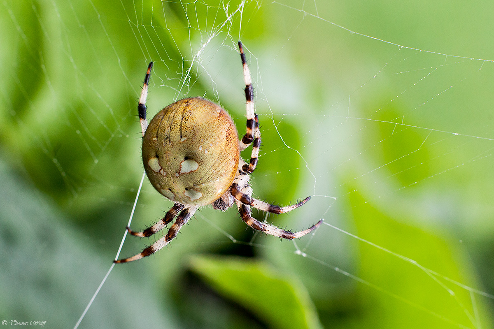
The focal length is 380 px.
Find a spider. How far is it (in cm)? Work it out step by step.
Location: (203, 163)
Edges: (151, 62), (270, 234)
Apparent size = sqrt((270 - 151)**2 + (234 - 62)**2) = 209 px
Real size ~ 2.8 cm
Distance = focal length * real size / apparent size = 380 * 2.8 / 209 = 5.1 cm
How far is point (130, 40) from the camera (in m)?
0.061
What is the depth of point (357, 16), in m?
0.064
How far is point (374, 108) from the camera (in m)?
0.060
